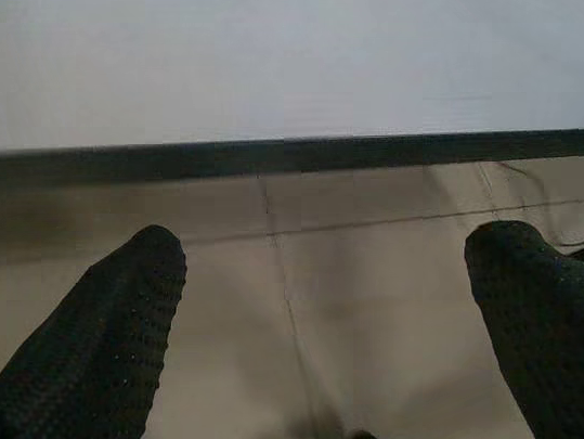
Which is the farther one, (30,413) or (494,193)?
(494,193)

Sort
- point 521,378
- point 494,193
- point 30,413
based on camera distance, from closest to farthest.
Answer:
point 30,413 → point 521,378 → point 494,193

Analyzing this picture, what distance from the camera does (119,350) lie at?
6.7 cm

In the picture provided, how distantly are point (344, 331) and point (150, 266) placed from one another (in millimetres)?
837

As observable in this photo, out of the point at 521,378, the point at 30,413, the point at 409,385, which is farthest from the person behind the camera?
the point at 409,385

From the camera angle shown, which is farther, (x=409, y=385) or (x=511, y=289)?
(x=409, y=385)

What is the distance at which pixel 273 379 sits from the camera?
2.682 feet

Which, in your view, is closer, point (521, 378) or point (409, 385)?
point (521, 378)

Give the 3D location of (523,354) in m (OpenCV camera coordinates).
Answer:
(0.040, 0.023, 0.076)

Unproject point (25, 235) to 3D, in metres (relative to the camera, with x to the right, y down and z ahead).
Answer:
(-0.514, 0.031, 0.835)

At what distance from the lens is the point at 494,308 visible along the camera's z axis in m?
0.09

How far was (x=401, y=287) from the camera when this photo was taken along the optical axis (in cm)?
94.8

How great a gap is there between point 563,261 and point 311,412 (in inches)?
32.11

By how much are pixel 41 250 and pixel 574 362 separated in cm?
92.9

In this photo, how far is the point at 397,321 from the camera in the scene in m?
0.92

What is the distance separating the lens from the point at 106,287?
71mm

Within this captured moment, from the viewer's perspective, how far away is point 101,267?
0.254ft

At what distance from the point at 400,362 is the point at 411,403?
78 millimetres

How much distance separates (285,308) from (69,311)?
0.82m

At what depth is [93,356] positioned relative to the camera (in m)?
0.06

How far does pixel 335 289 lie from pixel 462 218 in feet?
1.27

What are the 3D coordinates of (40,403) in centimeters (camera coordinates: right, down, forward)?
(-3.1, 2.3, 5.4)

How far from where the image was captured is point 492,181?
3.736ft
